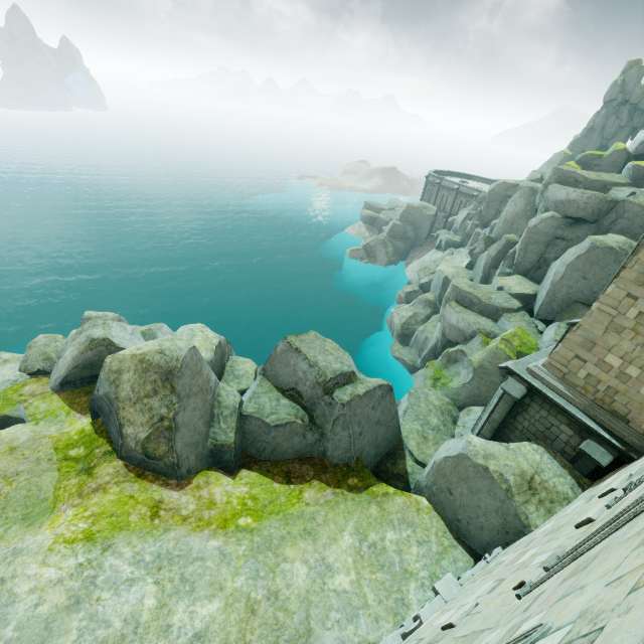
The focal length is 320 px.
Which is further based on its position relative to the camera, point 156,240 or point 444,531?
point 156,240

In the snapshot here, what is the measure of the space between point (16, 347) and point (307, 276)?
41.1m

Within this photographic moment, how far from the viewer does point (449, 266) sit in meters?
37.6

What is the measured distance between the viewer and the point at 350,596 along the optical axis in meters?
10.6

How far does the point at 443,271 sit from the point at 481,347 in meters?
14.2

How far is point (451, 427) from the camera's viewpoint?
1995cm

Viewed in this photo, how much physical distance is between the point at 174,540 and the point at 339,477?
7.19 m

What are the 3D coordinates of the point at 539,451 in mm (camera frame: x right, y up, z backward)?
(9001, -5343, -13305)

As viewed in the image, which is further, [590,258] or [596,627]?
[590,258]

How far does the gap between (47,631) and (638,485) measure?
1444 cm

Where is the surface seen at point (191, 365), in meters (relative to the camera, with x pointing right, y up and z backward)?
(-5.57, -1.87, -13.77)

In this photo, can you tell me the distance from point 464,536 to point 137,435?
13.9m

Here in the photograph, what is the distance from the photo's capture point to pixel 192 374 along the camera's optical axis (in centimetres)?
1375

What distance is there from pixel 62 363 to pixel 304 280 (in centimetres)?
4642

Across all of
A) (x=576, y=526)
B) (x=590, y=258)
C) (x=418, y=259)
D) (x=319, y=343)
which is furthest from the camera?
(x=418, y=259)

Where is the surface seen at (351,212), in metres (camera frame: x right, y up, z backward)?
(6.75, 24.84, -73.25)

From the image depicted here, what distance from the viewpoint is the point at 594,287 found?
67.8ft

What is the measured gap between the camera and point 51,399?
15.3 metres

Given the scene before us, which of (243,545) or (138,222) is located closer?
(243,545)

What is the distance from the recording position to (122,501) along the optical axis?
10859mm

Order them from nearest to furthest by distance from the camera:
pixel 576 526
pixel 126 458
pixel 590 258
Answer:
pixel 576 526, pixel 126 458, pixel 590 258

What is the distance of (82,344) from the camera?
15.8 m

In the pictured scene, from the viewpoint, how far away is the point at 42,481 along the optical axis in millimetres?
11414
